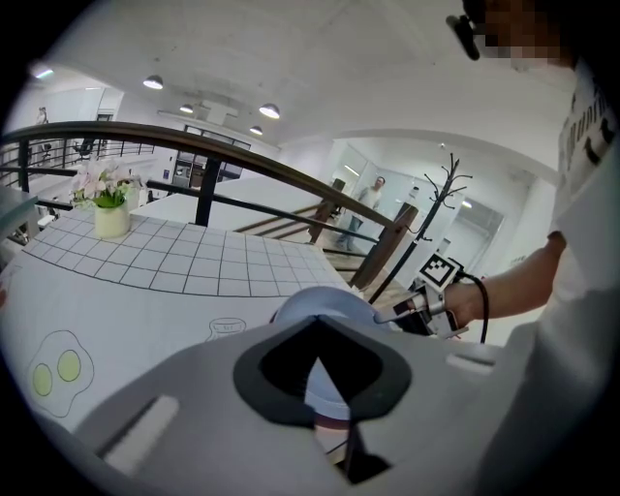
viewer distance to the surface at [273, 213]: 0.7 m.
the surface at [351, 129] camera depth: 2.1 m.
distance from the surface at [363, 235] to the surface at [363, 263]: 0.4 m.
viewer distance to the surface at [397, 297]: 2.4 m.
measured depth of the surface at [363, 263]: 1.5 m.
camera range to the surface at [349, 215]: 4.0 m.
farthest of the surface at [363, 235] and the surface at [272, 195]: The surface at [272, 195].
